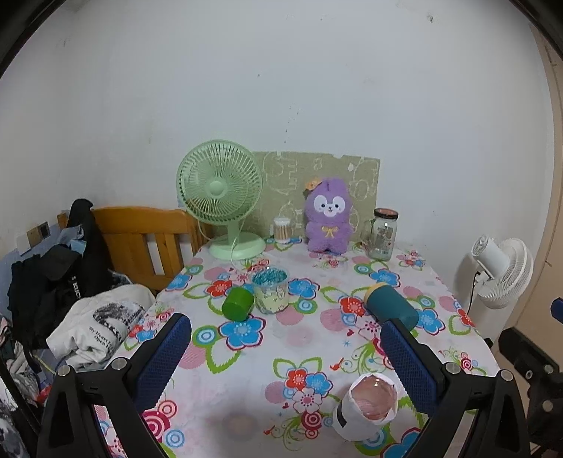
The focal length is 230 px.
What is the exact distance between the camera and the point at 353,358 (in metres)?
0.309

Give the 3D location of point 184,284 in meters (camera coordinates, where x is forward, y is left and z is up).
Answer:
(0.506, 0.235, -0.131)

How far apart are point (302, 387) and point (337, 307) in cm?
20.1

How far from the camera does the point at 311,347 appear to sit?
0.337m

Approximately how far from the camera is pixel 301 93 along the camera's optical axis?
61.5 centimetres

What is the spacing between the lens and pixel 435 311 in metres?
0.390

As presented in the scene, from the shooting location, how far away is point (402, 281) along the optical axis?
0.511 m

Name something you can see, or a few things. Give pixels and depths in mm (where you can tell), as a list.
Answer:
- teal cup (391,305): 358 mm
- green fan (223,198): 527 mm
- glass jar (382,234)
- purple plush (328,215): 640 mm
- flowered tablecloth (244,362): 308 mm
- small green cup (238,304): 381 mm

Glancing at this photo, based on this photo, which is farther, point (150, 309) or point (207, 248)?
point (207, 248)

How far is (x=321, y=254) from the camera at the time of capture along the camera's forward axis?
2.155 feet

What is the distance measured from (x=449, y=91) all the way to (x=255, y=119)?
70.1 cm

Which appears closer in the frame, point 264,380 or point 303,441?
point 303,441

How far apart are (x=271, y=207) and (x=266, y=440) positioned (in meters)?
0.649

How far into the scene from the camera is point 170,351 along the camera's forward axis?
0.261 feet

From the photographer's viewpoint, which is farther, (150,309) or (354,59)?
(354,59)

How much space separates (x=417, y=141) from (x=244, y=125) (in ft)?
1.846

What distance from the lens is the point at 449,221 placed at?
69.2 cm

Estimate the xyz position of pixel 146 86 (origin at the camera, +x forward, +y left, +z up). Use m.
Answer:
(0.620, 0.501, 0.545)
